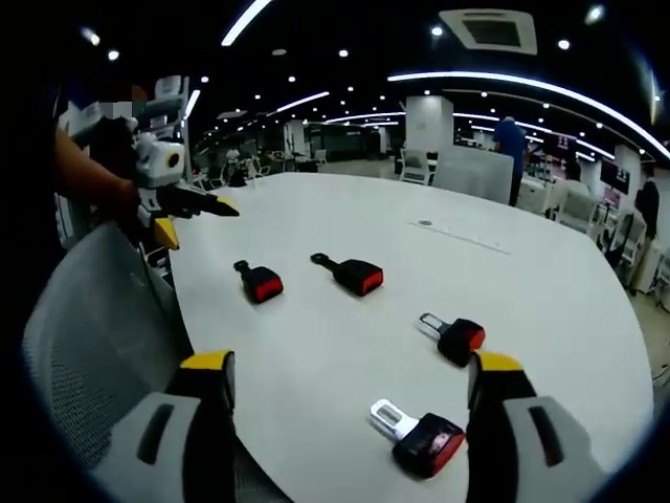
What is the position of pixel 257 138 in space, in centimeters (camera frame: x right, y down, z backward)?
(-232.6, -325.9, -513.0)

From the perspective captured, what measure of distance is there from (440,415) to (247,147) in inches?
258.82

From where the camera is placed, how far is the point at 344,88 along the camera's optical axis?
13.900ft

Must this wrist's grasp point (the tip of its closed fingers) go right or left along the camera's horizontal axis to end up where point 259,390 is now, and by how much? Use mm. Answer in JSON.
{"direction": "left", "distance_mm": 88}

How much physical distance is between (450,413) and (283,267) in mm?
352

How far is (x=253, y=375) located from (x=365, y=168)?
569.3 centimetres

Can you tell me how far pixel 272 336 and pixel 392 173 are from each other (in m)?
5.306

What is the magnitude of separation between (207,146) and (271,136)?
1830 millimetres

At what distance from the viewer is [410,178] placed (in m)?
2.739

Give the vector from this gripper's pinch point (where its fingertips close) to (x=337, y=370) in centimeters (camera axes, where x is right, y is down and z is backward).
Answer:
(-0.8, 5.6, -8.5)

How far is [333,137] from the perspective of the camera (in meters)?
5.491

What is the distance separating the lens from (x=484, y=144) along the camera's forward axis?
439.2 cm

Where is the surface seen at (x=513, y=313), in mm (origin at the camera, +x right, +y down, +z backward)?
(263, 86, -257)

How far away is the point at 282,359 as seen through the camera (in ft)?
0.728

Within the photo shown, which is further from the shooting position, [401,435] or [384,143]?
[384,143]

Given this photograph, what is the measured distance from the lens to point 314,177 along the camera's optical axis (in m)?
1.431

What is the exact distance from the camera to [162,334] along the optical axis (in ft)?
0.732

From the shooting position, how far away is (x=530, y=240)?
19.46 inches

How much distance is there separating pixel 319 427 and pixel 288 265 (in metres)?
0.299

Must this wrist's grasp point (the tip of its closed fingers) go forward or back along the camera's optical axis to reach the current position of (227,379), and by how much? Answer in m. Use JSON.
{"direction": "back", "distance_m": 0.049}

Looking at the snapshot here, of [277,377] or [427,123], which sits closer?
[277,377]

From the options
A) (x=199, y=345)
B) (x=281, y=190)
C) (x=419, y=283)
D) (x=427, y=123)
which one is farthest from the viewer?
(x=427, y=123)

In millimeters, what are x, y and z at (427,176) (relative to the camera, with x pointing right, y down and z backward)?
(1109, -1050, -2582)

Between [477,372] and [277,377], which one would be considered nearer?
[477,372]

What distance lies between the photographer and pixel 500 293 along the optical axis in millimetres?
302

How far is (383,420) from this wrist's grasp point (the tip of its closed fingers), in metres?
0.089

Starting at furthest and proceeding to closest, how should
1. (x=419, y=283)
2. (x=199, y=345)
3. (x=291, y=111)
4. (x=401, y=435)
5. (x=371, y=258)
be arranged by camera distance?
1. (x=291, y=111)
2. (x=371, y=258)
3. (x=419, y=283)
4. (x=199, y=345)
5. (x=401, y=435)
